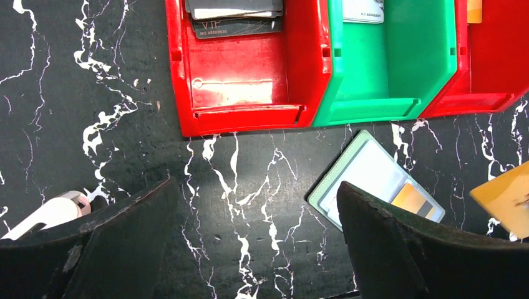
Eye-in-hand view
Which direction, left or right, should a viewer glance to move from the tan-gold credit card near (502, 194) over to the dark card near (214, 28) in this picture?
=> left
If you subtract the horizontal image position of the dark card near (214, 28) from that of the tan-gold credit card near (502, 194), measured from the left edge, is the result positive?
=> yes
